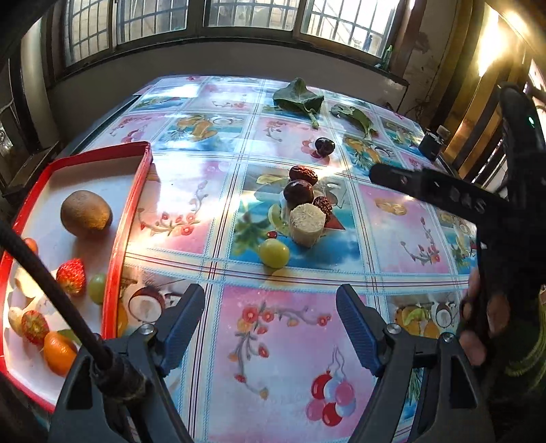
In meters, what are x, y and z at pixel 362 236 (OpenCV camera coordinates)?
(0.094, 0.006, 0.200)

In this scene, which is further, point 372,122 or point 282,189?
point 372,122

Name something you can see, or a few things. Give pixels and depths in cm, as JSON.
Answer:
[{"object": "red tray", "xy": [131, 211], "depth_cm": 15.9}]

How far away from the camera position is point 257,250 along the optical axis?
0.175m

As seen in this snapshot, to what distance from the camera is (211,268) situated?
160 mm

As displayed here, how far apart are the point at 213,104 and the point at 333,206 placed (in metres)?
0.310

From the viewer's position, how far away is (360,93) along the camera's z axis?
99.9 cm

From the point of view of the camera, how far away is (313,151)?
276 mm

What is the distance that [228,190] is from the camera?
21.1cm

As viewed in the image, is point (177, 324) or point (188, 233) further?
point (188, 233)

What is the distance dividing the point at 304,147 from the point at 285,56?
101.4 cm

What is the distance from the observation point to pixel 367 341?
0.071 m

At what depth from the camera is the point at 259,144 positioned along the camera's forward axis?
0.267 metres

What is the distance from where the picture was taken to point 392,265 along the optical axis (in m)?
0.184

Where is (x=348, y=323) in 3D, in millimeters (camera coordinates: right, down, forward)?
(39, 46, 92)

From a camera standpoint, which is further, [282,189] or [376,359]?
[282,189]

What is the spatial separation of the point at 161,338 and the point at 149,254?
0.111 m

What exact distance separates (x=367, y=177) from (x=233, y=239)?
20.3 cm
